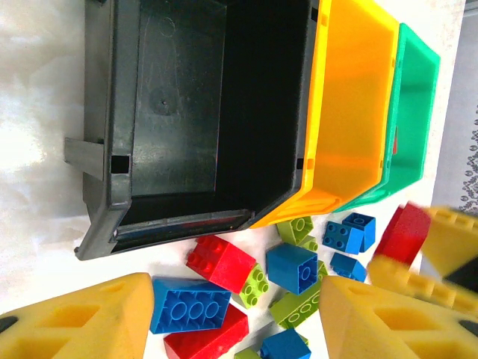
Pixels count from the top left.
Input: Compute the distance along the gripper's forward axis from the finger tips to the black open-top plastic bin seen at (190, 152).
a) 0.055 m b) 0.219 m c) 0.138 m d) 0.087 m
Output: c
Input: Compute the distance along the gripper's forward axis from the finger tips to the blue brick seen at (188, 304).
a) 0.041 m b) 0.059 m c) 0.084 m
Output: c
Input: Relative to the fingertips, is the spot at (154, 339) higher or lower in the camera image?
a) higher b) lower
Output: b
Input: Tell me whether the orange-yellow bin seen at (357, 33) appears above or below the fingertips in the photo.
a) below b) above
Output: b
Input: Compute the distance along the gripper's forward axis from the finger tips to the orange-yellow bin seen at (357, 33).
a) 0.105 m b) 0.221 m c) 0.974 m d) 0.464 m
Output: b
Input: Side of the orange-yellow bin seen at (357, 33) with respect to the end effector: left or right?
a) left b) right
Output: b
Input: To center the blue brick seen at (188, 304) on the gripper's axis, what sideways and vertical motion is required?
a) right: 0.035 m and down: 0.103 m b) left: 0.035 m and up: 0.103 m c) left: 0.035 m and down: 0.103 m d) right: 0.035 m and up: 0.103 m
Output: c
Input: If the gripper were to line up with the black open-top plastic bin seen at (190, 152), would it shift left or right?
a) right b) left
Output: b
